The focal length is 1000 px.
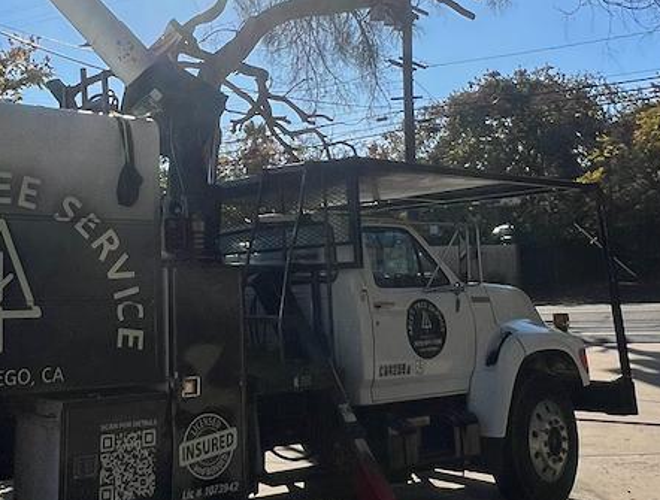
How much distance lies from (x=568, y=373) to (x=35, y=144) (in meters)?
5.12

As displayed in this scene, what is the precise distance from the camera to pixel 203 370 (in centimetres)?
595

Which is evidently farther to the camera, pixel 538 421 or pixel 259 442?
pixel 538 421

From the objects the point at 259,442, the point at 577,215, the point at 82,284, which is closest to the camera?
the point at 82,284

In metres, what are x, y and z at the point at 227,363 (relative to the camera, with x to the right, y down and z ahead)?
(-0.62, 0.67, 6.08)

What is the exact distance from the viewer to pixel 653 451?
1115 centimetres

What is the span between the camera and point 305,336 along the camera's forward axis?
7.40m

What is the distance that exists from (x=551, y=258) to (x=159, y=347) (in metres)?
37.0

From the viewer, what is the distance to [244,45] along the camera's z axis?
10591mm

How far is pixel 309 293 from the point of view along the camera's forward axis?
24.7ft

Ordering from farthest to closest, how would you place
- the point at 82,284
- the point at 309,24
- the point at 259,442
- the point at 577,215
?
the point at 577,215
the point at 309,24
the point at 259,442
the point at 82,284

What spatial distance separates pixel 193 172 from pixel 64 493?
306cm

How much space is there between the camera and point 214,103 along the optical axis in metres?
7.93

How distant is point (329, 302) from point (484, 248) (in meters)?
2.08

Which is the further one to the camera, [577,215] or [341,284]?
[577,215]

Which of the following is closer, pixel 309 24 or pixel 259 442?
pixel 259 442

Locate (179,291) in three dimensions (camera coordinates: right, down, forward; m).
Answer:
(-0.88, 0.24, 5.84)

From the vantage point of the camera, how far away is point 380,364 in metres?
7.39

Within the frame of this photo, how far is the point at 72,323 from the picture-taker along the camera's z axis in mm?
5334

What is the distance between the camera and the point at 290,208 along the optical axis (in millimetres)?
8149

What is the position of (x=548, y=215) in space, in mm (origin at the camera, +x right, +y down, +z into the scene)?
(7817, -1379, 38601)

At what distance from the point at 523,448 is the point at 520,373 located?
0.55 meters

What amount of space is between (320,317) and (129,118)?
2374mm
